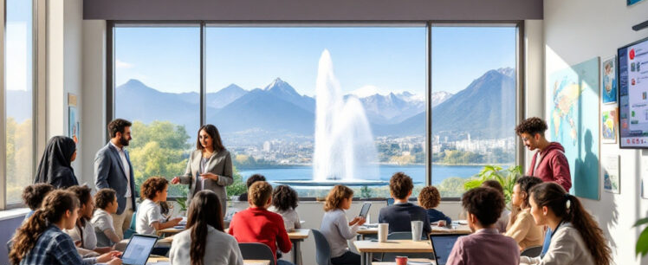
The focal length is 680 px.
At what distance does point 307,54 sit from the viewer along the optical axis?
8071mm

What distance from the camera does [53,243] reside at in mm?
3413

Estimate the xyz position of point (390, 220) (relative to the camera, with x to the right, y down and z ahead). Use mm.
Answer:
(551, 733, 5644)

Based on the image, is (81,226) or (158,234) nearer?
(81,226)

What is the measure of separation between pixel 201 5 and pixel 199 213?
4.52 meters

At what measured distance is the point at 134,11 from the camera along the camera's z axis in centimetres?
756

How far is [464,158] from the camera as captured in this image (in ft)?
26.3

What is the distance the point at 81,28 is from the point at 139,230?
3.00 m

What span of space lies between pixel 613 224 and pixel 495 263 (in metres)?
3.01

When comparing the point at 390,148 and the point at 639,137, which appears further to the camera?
the point at 390,148

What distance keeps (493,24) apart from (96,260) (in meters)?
5.61

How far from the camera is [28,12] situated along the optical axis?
6.49 metres

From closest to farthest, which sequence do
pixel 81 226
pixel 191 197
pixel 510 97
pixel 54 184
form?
pixel 81 226
pixel 54 184
pixel 191 197
pixel 510 97

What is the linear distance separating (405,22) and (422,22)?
0.66ft

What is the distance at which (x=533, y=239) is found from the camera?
4.83 metres

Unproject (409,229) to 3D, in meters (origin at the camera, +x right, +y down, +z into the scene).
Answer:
(0.71, 0.82, 5.67)

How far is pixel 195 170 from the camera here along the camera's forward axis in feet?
21.4

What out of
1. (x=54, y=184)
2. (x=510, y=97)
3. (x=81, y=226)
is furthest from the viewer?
(x=510, y=97)

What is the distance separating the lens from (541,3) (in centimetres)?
771

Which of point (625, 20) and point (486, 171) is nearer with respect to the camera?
point (625, 20)

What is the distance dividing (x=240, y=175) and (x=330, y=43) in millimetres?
1896

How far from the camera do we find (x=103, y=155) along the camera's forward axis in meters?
6.16

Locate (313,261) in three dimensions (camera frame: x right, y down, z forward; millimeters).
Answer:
(-127, 1495, 7826)
